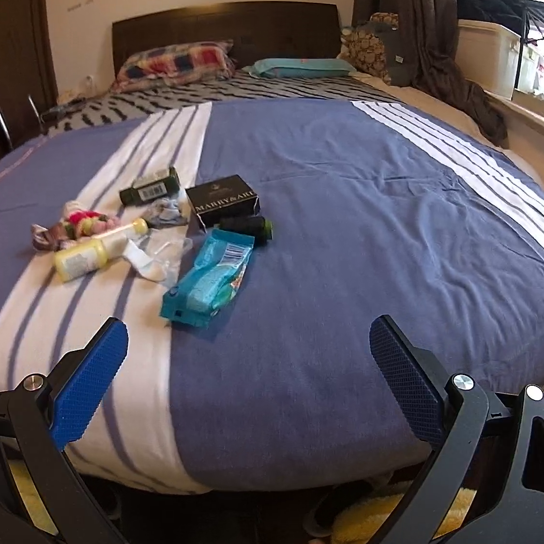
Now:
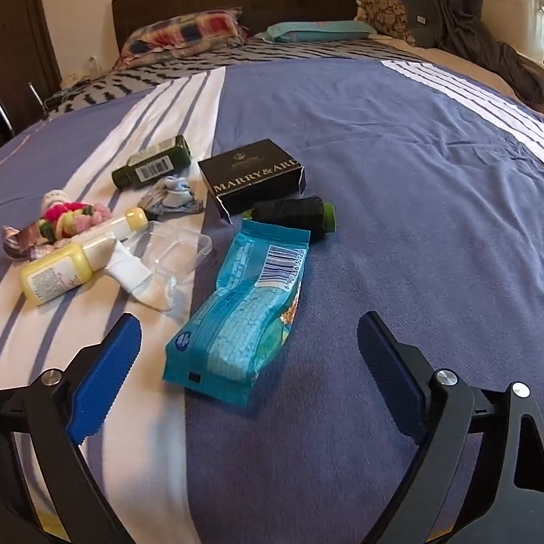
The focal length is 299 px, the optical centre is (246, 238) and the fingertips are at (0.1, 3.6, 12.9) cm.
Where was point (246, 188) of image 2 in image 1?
[217, 209]
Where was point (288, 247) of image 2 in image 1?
[239, 245]
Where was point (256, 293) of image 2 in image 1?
[217, 268]
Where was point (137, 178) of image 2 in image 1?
[139, 197]
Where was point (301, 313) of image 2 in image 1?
[245, 283]
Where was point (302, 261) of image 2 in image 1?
[247, 253]
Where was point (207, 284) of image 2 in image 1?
[188, 265]
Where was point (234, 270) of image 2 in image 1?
[205, 257]
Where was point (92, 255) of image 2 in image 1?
[110, 248]
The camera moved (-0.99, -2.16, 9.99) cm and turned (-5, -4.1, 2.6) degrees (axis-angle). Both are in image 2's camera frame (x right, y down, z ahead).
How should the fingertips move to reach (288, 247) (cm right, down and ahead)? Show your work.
Same point in image 1: (239, 245)
Lens distortion: small
Without the rotation = (239, 245) rotated by (5, 4.1, -2.6) degrees = (260, 219)
Shift in x = 260 − 288 = -28 px
Pixels from centre = 260 − 246 = 14 px
Depth = (focal length × move right − pixels from centre × move ahead) / shift = (299 × (-0.99) − 14 × 9.99) / (-28) = (-296.01 − 139.86) / (-28) = -435.87 / (-28) = 15.6 cm
Right of the camera = (x − centre x) × depth / focal length = (288 − 246) × 15.6 / 299 = 2.2 cm
Down from the camera = (y − centre y) × depth / focal length = (247 − 238) × 15.6 / 299 = 0.5 cm
From the fingertips = (right, down, depth) − fingertips = (2.2, 0.5, 15.6) − (0.1, 3.6, 12.9) = (2.1, -3.1, 2.7) cm
Between the fingers? no
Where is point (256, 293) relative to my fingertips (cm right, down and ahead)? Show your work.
Same point in image 1: (217, 268)
Lens distortion: small
Without the rotation = (217, 268) rotated by (5, 4.1, -2.6) degrees = (239, 243)
Shift in y = 243 − 293 = -50 px
Pixels from centre = 243 − 238 = 5 px
Depth = (focal length × move down − pixels from centre × move ahead) / shift = (299 × (-2.16) − 5 × 9.99) / (-50) = (-645.84 − 49.95) / (-50) = -695.79 / (-50) = 13.9 cm
Right of the camera = (x − centre x) × depth / focal length = (256 − 246) × 13.9 / 299 = 0.5 cm
Down from the camera = (y − centre y) × depth / focal length = (293 − 238) × 13.9 / 299 = 2.6 cm
From the fingertips = (right, down, depth) − fingertips = (0.5, 2.6, 13.9) − (0.1, 3.6, 12.9) = (0.4, -1.0, 1.0) cm
Between the fingers? maybe
